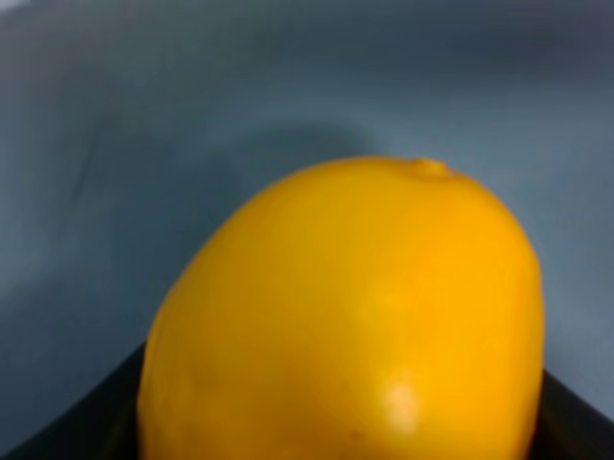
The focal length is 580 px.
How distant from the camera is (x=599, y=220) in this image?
0.520 ft

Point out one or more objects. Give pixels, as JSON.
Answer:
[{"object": "mango", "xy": [346, 317]}]

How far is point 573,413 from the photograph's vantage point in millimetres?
95

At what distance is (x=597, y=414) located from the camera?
91 millimetres

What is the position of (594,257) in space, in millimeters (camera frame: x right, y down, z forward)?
(77, 6, 156)

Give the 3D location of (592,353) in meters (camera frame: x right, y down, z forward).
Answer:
(0.073, 0.030, 0.147)

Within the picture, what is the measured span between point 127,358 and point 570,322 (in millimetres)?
110

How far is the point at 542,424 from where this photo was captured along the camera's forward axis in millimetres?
101

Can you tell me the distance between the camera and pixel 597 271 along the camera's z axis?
155mm

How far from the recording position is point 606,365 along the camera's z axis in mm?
146

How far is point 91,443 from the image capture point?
0.094 metres

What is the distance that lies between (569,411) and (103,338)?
12.8cm

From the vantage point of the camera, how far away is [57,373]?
170 millimetres
